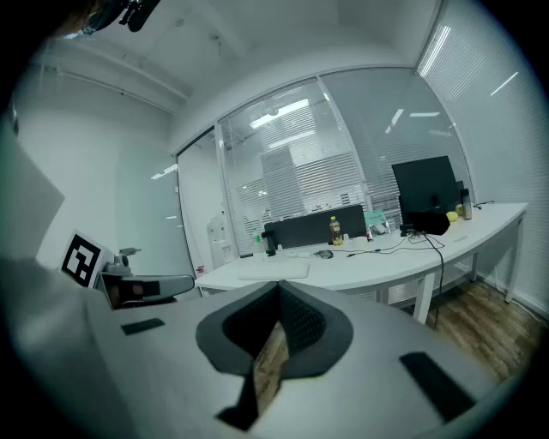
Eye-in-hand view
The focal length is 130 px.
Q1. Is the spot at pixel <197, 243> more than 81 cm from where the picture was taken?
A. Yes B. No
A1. A. Yes

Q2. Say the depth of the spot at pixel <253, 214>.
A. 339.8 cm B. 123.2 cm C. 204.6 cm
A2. B. 123.2 cm

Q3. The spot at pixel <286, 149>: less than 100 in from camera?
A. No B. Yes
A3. B. Yes

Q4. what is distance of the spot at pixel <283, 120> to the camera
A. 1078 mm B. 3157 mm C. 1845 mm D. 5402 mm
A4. A. 1078 mm

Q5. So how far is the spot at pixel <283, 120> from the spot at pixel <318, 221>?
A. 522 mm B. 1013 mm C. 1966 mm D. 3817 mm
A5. B. 1013 mm

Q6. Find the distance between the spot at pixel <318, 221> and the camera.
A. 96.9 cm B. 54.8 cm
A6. A. 96.9 cm

